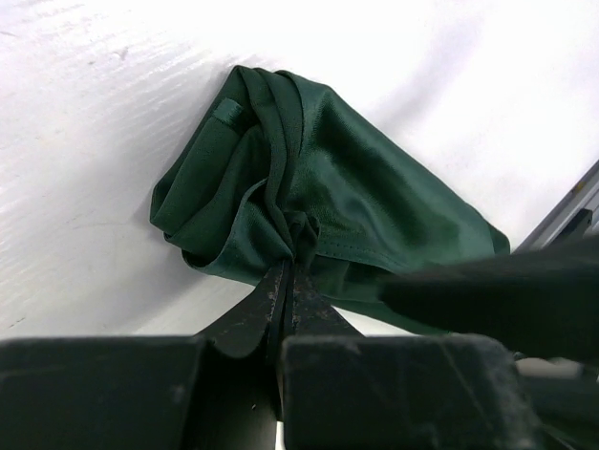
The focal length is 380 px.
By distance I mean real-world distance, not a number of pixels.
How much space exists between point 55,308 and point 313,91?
0.12 m

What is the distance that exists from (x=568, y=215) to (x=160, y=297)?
43.1cm

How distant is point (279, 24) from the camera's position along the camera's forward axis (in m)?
0.15

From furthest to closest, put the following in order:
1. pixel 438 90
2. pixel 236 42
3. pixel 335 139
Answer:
1. pixel 438 90
2. pixel 335 139
3. pixel 236 42

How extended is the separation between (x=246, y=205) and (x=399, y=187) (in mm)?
78

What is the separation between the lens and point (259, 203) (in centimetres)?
14.0

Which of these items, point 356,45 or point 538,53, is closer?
point 356,45

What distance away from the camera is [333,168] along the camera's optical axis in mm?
168

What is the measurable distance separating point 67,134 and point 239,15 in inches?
2.84

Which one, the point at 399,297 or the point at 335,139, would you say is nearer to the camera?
the point at 399,297

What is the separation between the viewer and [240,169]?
14.1cm

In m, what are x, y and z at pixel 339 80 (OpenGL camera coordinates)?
(0.018, 0.066, -0.171)

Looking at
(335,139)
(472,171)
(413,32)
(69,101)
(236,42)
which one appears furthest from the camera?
(472,171)

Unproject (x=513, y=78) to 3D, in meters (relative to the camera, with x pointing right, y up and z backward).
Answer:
(0.151, 0.103, -0.259)

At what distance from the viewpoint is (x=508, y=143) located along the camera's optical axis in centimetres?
28.4

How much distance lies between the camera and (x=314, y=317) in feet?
0.29

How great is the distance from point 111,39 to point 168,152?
38 mm

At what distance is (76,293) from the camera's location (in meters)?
0.13

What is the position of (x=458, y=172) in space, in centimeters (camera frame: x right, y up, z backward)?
(10.8, 3.6, -25.3)

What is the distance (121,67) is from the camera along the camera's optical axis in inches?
4.70

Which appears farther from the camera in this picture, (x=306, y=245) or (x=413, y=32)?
(x=413, y=32)

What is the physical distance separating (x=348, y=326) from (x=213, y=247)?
0.243 ft

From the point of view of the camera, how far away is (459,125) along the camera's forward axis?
0.24m
